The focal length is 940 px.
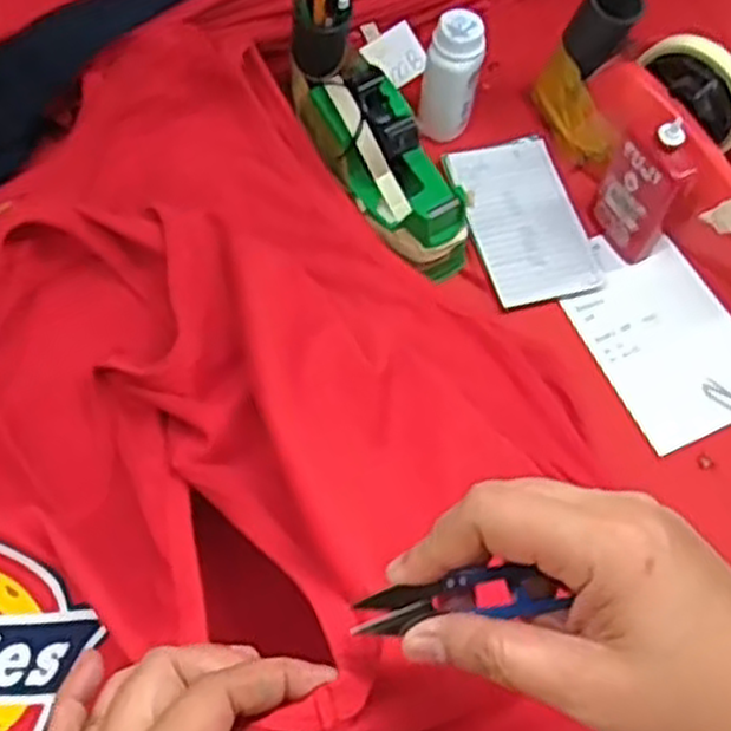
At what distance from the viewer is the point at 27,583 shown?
0.481m

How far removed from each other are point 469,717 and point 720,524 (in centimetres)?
30.1

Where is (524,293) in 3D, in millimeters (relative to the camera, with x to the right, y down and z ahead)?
(112, -51, 663)

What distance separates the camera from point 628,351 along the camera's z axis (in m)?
0.661

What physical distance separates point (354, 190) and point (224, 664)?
1.273 ft

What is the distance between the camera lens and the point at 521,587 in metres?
0.356

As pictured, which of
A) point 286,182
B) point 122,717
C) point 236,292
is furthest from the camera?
point 286,182

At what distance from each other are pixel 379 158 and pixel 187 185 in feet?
0.444

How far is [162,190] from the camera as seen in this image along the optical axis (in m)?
0.655

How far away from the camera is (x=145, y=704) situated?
1.069 ft

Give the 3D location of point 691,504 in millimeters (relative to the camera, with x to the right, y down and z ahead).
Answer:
(215, 92, 623)

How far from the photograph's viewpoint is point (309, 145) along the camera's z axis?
65.3cm

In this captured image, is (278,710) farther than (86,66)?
No

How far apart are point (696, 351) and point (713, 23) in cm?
33.5

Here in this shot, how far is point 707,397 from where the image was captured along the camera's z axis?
643 millimetres

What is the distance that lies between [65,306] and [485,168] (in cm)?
32.3

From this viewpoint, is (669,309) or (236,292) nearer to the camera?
(236,292)

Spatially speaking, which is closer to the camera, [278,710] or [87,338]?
[278,710]

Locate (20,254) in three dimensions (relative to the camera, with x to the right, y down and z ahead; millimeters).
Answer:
(-223, -72, 600)

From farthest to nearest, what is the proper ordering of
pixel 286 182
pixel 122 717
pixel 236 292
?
1. pixel 286 182
2. pixel 236 292
3. pixel 122 717

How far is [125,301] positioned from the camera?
0.608 m

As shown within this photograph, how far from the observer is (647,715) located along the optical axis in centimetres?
30.3

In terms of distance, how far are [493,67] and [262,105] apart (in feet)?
0.702
